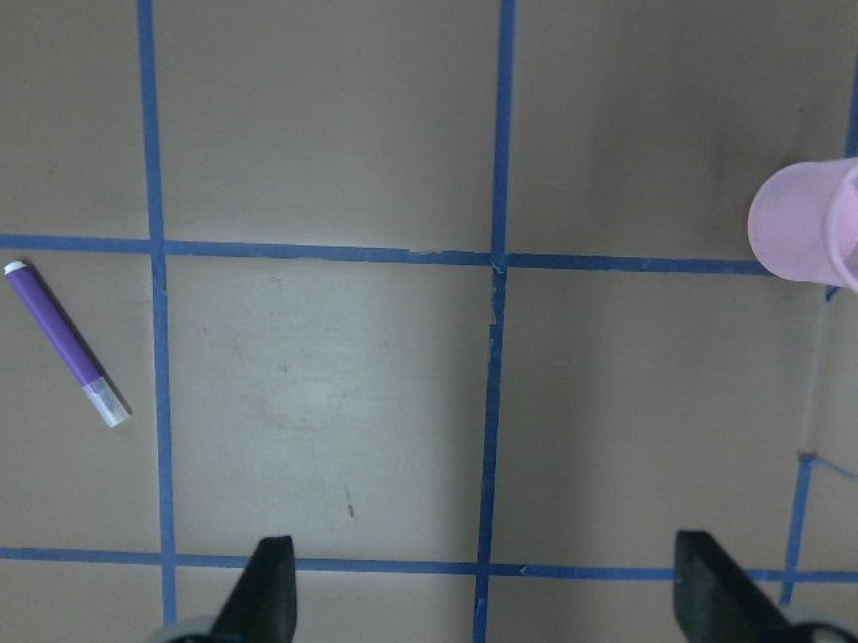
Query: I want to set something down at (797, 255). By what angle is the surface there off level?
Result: 87°
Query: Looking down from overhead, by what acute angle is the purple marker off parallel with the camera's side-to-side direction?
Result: 62°
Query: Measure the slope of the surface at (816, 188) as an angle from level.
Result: 87°
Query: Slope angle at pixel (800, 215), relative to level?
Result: 86°
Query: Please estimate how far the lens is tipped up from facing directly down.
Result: 10°
